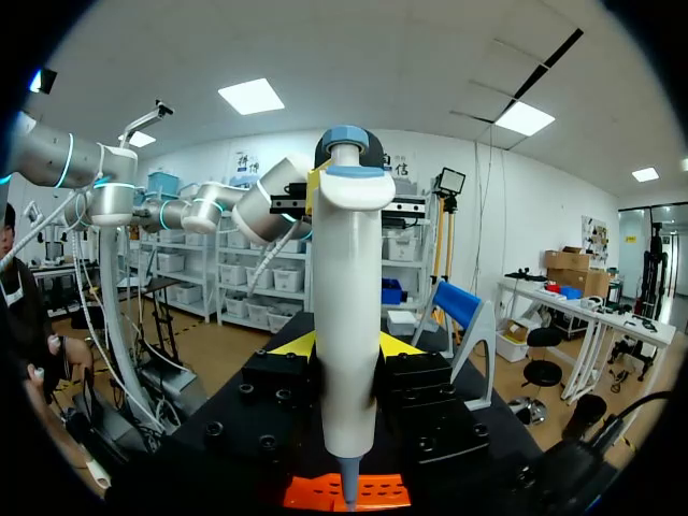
The distance from the camera to the spot at (x=502, y=230) is 2.6 m.
In the depth comparison of the spot at (x=304, y=296) and the spot at (x=382, y=76), the closer one is the spot at (x=382, y=76).
For the spot at (x=516, y=238) versus the spot at (x=478, y=357), closer to the camera is the spot at (x=478, y=357).
